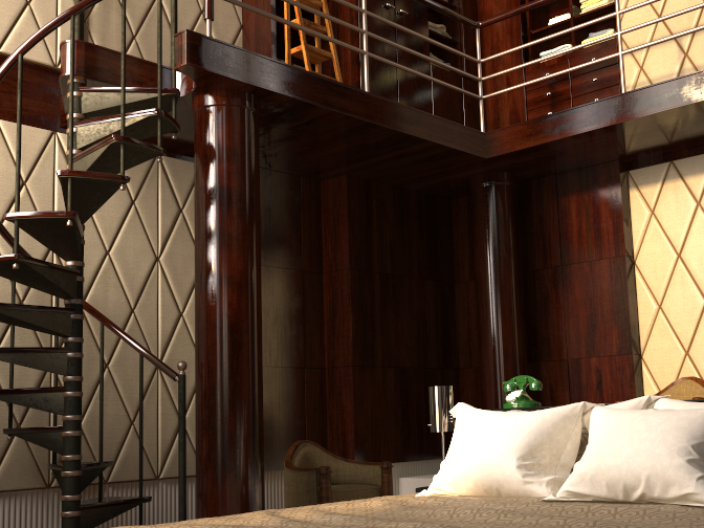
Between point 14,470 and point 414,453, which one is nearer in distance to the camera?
point 14,470

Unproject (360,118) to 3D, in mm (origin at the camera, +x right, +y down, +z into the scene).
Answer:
(49, -758, 4886)

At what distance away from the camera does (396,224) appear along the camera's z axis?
6202 mm

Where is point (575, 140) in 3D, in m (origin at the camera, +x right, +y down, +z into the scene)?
(1.30, -0.71, 5.34)

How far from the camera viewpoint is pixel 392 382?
595cm

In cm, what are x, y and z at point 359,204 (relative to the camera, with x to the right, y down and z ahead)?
(5, -38, 598)

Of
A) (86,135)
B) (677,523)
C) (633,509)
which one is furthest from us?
(86,135)

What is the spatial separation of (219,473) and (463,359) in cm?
268

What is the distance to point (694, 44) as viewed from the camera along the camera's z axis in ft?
18.3

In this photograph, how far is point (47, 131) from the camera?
478 centimetres

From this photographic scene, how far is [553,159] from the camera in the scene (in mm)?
5720

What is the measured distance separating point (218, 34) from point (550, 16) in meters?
2.56

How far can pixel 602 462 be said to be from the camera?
2442 mm

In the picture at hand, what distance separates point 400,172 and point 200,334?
212cm

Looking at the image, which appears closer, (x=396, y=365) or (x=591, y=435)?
(x=591, y=435)

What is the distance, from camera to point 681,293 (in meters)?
5.45

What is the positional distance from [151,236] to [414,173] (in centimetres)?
176

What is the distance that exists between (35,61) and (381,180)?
227 cm

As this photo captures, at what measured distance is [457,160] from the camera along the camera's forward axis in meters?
5.70

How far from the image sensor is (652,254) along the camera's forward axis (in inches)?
221

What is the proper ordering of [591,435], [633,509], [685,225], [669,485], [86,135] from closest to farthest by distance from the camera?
[633,509]
[669,485]
[591,435]
[86,135]
[685,225]

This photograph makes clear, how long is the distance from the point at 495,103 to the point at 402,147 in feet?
5.04

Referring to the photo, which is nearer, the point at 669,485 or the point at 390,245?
the point at 669,485
